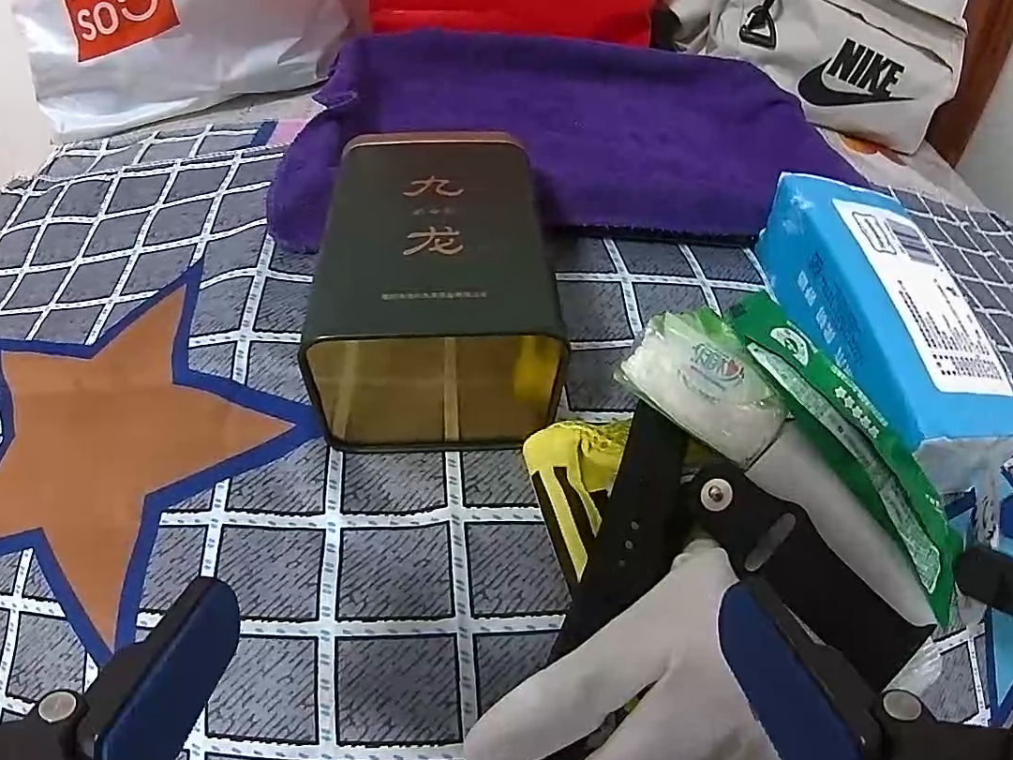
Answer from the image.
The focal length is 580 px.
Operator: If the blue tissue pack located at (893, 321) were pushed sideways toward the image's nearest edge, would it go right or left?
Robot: right
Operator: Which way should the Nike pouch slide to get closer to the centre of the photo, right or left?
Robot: left
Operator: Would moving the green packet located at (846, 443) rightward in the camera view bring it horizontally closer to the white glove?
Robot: no
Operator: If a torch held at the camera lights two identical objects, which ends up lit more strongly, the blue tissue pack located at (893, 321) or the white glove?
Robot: the white glove
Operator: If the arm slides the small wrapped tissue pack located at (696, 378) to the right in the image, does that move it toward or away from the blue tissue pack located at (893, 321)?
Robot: toward
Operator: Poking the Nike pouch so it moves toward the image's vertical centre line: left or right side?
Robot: right
